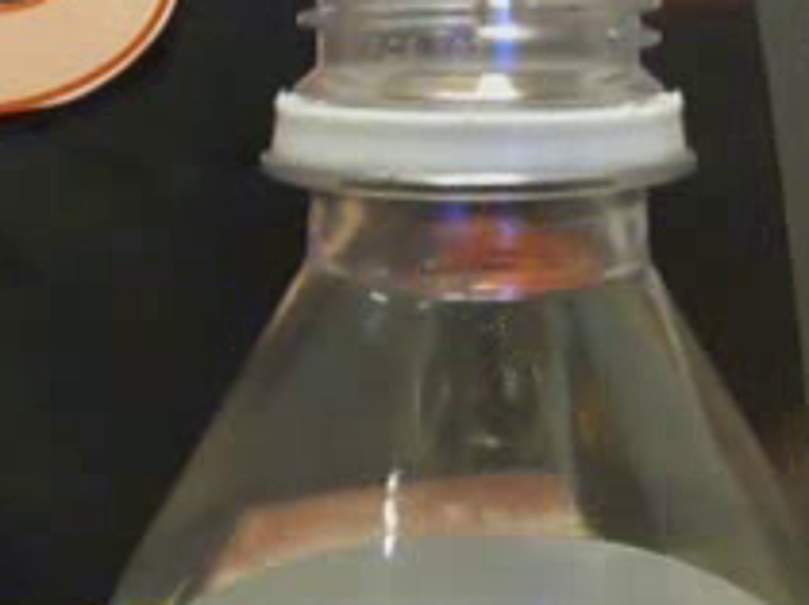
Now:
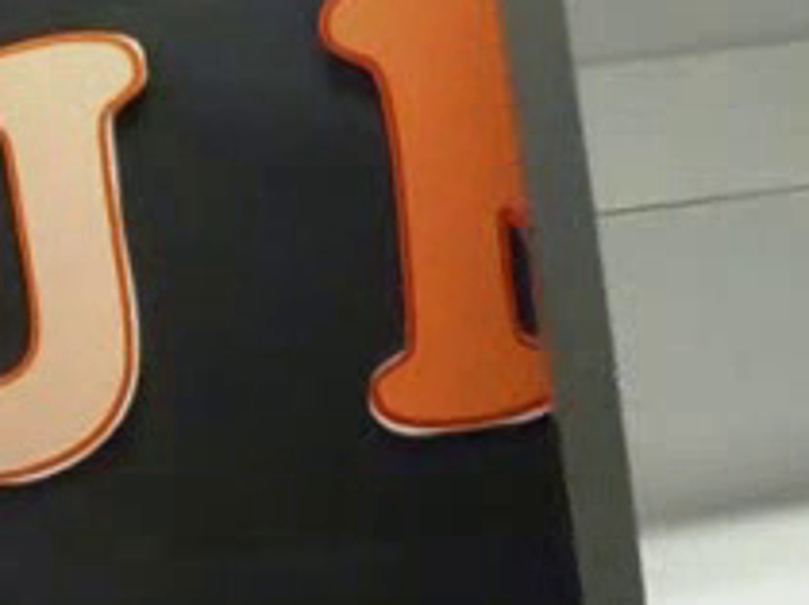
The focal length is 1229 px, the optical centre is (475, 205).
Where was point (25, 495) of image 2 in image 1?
[58, 122]
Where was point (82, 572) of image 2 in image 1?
[116, 210]
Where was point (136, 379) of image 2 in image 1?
out of view
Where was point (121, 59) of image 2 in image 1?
out of view
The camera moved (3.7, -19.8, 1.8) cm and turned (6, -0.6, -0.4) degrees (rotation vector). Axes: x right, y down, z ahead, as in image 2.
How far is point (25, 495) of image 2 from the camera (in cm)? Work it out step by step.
Match in image 1: (58, 122)
Lens distortion: too large to triangulate
Depth by eye ≈ 77.4 cm
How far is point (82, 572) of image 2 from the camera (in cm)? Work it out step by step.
Match in image 1: (116, 210)
Lens distortion: too large to triangulate
Depth by eye ≈ 77.1 cm
